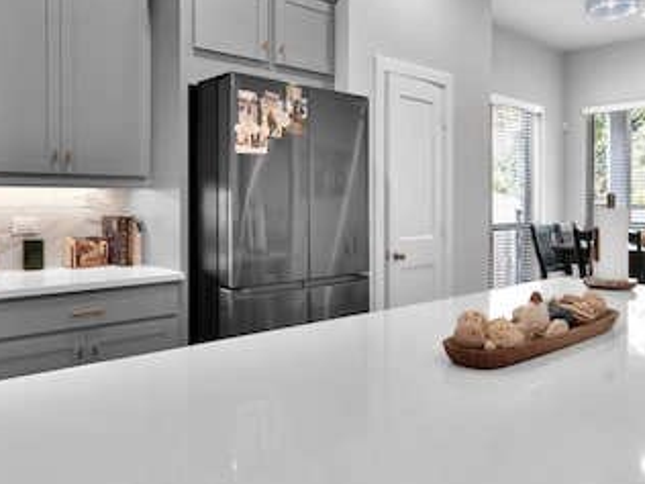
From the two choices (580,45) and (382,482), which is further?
(580,45)

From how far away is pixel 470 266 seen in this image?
4.38 m

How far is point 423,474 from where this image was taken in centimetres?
75

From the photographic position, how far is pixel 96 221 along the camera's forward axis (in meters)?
3.09

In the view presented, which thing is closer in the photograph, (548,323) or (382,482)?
(382,482)

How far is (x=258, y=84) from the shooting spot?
2703mm

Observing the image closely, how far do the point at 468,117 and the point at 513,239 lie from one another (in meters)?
2.54

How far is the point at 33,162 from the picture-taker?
2548 mm

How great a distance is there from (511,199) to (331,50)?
3.66m

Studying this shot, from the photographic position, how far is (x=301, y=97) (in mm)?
2885

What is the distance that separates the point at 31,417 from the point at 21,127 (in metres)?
1.96

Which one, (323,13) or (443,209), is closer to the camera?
(323,13)

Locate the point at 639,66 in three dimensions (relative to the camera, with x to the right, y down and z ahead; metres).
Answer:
(3.31, -1.86, 6.62)

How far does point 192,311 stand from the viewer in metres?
2.87

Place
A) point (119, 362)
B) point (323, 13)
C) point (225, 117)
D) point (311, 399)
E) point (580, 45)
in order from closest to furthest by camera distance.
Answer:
point (311, 399)
point (119, 362)
point (225, 117)
point (323, 13)
point (580, 45)

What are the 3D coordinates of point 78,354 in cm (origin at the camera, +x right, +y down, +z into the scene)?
(-99, 45, 238)

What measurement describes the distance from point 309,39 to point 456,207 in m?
1.58

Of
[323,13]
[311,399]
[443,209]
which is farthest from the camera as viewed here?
[443,209]

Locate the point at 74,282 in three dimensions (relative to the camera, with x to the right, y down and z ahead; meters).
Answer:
(-1.00, 0.16, 2.36)

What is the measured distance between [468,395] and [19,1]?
8.07ft

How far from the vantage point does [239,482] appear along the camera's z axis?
707 mm

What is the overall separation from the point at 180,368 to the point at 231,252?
1450 millimetres

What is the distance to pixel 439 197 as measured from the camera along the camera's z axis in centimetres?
403
